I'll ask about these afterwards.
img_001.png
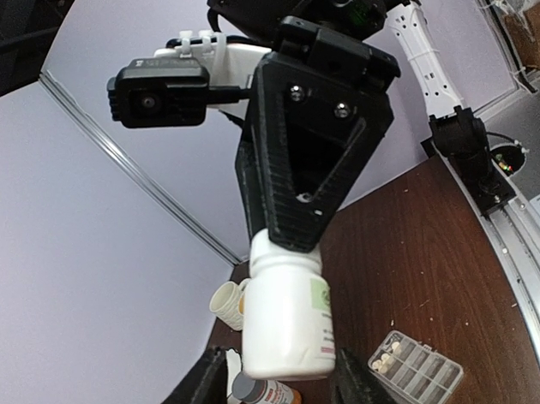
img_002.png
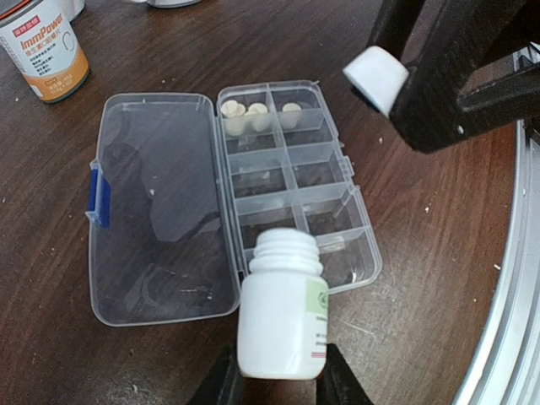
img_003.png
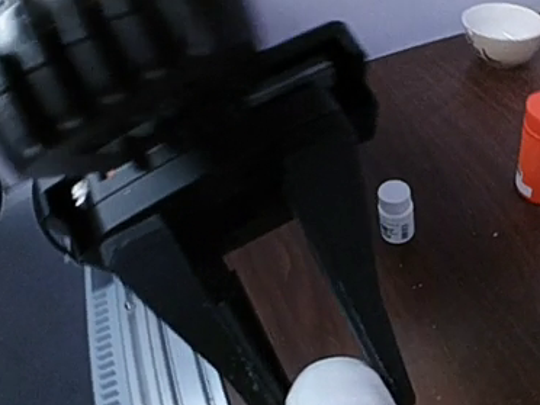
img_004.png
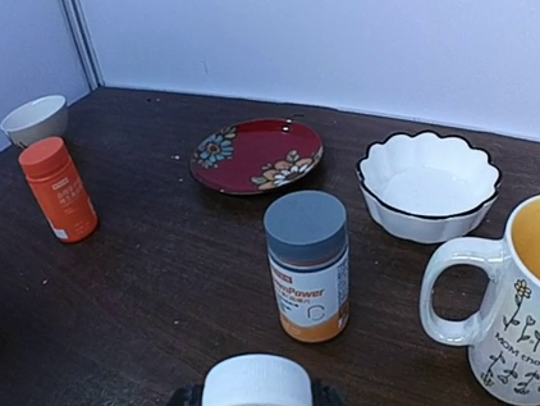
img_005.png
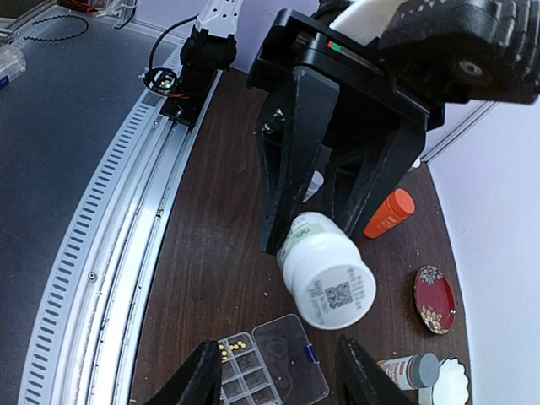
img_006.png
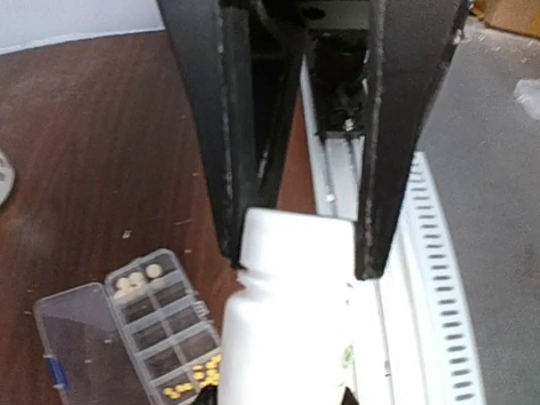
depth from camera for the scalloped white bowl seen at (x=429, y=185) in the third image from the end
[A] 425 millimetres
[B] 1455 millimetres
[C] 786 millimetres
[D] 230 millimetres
A
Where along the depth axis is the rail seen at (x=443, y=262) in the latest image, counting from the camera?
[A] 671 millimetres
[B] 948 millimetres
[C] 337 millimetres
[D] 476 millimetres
C
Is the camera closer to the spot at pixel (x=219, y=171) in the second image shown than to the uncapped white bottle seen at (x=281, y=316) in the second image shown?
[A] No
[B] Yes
A
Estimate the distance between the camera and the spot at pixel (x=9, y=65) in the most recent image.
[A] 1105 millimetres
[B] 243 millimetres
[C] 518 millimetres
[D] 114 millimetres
C
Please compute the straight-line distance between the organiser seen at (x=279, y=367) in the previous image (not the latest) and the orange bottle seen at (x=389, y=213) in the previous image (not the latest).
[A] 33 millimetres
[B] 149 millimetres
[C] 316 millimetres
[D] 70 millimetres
C
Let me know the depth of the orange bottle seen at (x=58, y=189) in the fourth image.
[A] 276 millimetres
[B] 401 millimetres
B
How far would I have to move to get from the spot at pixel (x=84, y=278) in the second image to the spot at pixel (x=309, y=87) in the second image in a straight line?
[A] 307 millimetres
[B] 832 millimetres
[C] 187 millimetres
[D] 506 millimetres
C
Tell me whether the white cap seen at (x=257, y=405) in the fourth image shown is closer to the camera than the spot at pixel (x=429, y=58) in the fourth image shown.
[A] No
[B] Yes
B
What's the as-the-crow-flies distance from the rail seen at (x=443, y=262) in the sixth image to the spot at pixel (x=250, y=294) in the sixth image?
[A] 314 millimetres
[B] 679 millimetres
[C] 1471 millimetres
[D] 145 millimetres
A
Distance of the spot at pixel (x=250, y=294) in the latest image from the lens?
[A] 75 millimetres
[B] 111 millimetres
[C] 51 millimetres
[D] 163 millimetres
A
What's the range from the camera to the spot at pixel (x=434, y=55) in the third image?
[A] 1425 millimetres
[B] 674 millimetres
B
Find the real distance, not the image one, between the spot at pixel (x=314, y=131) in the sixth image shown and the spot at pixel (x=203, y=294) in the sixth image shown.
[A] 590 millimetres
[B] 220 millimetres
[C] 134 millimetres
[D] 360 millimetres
B
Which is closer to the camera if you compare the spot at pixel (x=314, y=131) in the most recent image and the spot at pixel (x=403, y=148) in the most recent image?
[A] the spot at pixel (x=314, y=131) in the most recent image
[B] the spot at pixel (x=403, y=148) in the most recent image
B
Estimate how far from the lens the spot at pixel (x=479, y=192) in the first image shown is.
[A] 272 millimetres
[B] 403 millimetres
B
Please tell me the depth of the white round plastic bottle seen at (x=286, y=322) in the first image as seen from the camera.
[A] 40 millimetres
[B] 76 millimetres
B
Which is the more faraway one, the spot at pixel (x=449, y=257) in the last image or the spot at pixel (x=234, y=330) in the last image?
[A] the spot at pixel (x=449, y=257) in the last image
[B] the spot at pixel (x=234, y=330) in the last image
A
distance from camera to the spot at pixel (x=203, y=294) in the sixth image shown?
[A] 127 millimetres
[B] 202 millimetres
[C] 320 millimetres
C
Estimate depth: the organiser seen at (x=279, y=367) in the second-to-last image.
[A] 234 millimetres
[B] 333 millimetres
B
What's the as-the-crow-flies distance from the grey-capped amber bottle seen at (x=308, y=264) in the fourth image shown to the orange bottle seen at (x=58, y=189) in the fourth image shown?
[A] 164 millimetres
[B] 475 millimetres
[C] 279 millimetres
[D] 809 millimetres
C
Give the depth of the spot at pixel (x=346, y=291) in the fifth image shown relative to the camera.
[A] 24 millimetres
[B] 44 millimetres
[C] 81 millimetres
C
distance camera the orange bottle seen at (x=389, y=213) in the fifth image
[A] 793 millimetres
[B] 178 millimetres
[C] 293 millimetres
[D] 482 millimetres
D
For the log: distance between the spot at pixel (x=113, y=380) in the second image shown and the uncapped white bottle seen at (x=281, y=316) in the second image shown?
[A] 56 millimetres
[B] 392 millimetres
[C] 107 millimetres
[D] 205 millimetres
C
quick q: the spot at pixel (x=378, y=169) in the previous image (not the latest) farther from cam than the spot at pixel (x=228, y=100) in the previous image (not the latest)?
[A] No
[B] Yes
A
